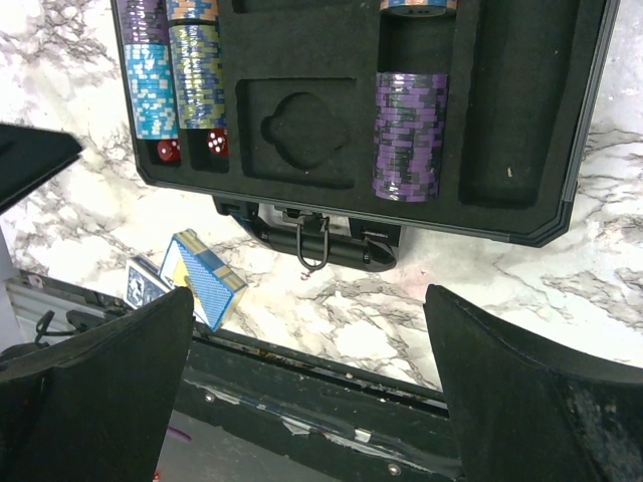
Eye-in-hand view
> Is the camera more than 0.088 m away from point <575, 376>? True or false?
False
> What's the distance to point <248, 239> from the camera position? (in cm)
About 38.1 cm from the camera.
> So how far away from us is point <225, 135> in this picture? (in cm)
Depth: 29.7 cm.
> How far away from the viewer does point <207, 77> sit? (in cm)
The camera is 26.7 cm from point <207, 77>.
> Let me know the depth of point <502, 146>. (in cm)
About 22.4 cm.
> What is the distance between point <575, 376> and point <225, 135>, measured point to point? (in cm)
~28.1 cm
